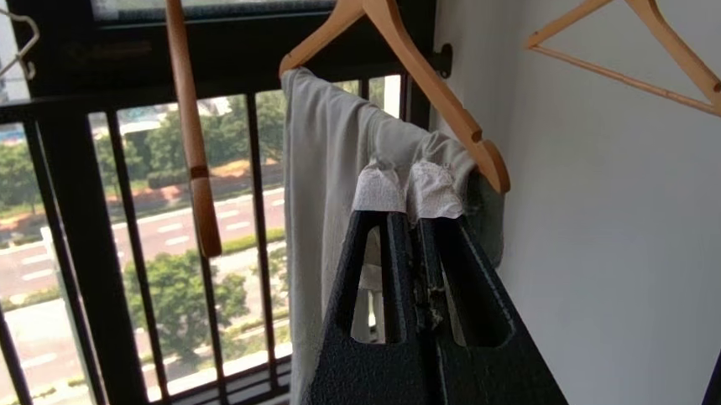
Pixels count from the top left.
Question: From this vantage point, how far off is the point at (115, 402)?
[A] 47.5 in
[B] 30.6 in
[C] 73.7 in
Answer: [A]

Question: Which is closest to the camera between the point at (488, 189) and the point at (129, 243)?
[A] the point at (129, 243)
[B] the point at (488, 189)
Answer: [B]

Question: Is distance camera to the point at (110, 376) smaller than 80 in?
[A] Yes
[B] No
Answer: [A]

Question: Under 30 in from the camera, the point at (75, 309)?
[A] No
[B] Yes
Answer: [A]

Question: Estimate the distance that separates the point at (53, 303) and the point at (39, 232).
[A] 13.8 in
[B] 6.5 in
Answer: [B]

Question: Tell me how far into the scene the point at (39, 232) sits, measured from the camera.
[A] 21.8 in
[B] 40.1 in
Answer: [B]

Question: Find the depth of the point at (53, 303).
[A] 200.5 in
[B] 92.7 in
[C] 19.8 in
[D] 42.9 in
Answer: [D]

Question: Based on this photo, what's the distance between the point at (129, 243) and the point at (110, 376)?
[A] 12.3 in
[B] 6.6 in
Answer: [A]

